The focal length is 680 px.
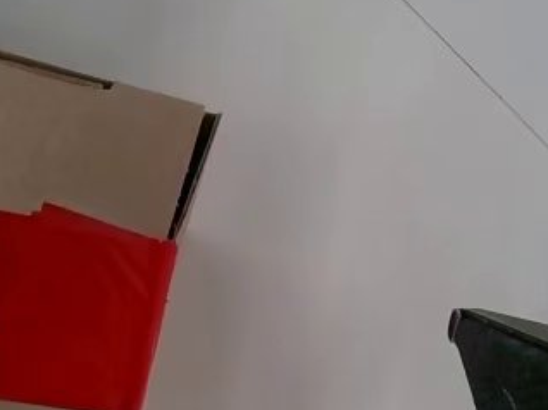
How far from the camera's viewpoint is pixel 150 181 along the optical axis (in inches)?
6.35

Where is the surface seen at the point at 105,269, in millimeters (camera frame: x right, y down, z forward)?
(-35, 13, 138)

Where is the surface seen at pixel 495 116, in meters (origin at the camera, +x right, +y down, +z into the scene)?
(0.093, -0.037, 0.307)

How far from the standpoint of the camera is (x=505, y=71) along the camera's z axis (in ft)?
1.073

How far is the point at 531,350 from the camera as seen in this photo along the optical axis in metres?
0.085

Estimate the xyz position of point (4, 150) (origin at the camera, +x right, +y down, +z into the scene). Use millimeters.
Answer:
(-64, -13, 157)

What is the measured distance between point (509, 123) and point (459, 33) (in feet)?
0.181

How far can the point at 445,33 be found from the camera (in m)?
0.334

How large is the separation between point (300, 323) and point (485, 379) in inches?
4.89

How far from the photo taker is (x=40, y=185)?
0.153 metres

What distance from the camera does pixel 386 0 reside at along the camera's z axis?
0.340 m

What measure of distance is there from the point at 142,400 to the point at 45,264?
35 mm

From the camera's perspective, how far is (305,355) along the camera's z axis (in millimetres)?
209

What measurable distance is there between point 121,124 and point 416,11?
0.211m

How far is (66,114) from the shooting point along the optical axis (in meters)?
0.168

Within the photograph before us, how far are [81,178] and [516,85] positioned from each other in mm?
229

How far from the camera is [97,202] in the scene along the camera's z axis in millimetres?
154
